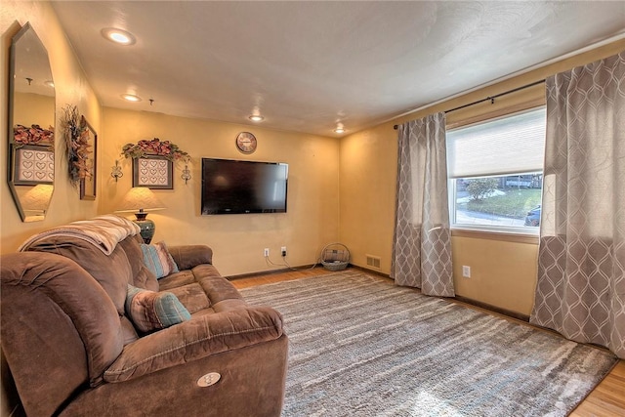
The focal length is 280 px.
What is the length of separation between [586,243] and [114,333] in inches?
121

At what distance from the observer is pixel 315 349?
2100 mm

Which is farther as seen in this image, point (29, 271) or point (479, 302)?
point (479, 302)

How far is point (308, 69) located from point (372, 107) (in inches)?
51.2

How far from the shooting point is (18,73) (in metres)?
1.19

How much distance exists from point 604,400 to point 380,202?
2.95 metres

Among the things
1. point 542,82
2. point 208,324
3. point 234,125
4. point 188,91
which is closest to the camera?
point 208,324

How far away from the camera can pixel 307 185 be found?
471cm

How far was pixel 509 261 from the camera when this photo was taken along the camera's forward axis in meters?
2.69

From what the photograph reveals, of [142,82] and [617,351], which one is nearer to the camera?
[617,351]

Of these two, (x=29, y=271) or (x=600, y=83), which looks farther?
(x=600, y=83)

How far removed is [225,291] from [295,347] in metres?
0.70

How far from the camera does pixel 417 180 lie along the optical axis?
355 cm

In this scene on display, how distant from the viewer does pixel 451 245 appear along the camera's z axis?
3.18 meters

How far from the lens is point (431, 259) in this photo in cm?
327

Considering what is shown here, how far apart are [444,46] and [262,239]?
3.36m

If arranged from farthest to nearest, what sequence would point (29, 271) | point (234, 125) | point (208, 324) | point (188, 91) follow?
point (234, 125), point (188, 91), point (208, 324), point (29, 271)

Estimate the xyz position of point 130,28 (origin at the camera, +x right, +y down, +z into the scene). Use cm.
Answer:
(-124, -122, 187)

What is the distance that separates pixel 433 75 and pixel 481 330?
234cm

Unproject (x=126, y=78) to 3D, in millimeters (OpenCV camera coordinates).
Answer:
(-1758, -1228, 2600)

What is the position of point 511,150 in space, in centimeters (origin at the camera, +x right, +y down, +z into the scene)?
(196, -57, 272)

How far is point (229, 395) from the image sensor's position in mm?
1134

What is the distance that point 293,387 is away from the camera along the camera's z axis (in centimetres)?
167
